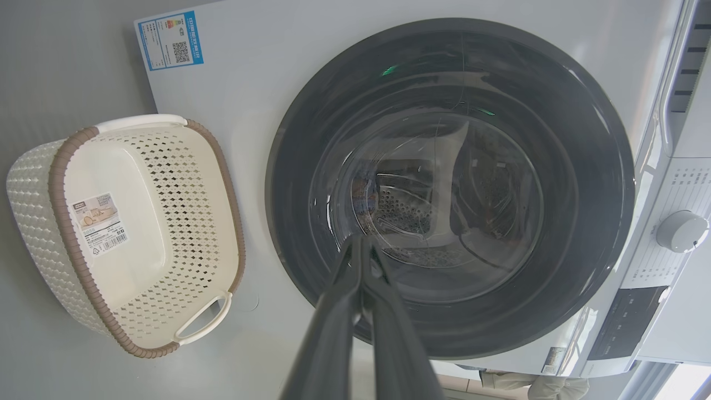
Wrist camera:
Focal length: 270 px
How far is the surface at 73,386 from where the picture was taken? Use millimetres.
335 millimetres
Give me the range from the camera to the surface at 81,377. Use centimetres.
34.6 centimetres
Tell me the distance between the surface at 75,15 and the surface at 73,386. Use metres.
0.500 metres
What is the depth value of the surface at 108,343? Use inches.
15.1 inches
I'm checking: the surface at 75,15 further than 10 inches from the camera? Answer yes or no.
Yes
